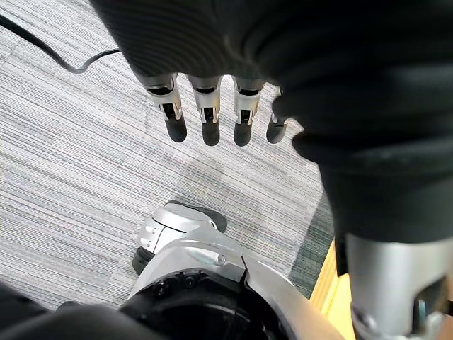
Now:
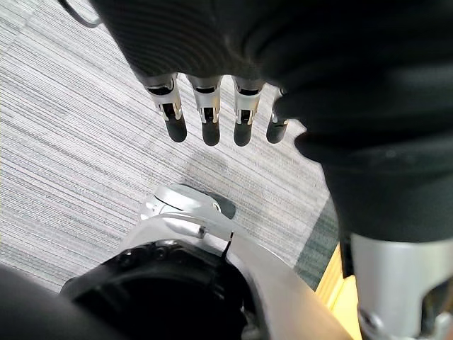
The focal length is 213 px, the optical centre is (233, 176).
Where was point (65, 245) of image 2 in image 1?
[56, 270]
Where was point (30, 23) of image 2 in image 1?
[15, 52]
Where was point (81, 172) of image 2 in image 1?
[70, 195]
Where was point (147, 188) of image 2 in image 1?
[137, 207]
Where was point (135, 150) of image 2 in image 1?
[124, 170]
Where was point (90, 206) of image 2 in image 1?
[80, 229]
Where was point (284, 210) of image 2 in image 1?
[275, 220]
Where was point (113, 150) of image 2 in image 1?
[102, 171]
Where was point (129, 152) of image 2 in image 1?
[118, 173]
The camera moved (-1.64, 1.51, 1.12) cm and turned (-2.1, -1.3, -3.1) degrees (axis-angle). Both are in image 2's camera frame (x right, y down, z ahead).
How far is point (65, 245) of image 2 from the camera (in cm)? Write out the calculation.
Same point in image 1: (56, 270)
Lens distortion: small
Without the rotation = (56, 270) rotated by (2.1, 1.3, 3.1) degrees = (62, 250)
Shift in y = 250 - 245 = 5 px, too small to triangulate
Depth: about 49.7 cm
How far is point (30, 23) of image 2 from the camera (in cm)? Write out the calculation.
Same point in image 1: (15, 52)
Lens distortion: too large to triangulate
Depth: about 48.4 cm
